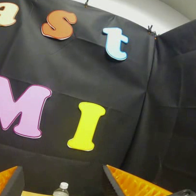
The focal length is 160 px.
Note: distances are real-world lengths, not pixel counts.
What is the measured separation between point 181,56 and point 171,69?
0.395 ft

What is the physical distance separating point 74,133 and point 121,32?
820 mm

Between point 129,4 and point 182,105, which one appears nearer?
point 182,105

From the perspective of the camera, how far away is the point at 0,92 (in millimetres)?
680

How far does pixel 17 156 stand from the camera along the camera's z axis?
0.67 meters

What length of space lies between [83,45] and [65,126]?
0.55 m

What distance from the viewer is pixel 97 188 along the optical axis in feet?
2.72

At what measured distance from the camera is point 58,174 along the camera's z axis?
73.8cm

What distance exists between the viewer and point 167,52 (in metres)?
0.96

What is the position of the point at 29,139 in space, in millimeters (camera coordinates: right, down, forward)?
(-332, 237, 706)

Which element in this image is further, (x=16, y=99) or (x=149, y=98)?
(x=149, y=98)

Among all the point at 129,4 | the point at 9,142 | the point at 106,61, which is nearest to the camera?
the point at 9,142

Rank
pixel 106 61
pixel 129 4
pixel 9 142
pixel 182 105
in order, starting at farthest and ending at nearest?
pixel 129 4 → pixel 106 61 → pixel 182 105 → pixel 9 142

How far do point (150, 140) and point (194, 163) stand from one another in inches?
13.04

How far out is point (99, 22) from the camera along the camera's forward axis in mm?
977

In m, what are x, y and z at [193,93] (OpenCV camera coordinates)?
(0.499, -0.029, 0.718)

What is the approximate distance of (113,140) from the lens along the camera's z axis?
894 millimetres

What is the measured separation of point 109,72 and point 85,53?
190 mm

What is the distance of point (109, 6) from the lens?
1.14 m

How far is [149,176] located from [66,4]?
1335 millimetres

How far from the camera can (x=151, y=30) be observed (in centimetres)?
114.6

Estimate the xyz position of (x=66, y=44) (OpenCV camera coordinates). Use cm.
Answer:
(-17.1, -35.8, 87.0)
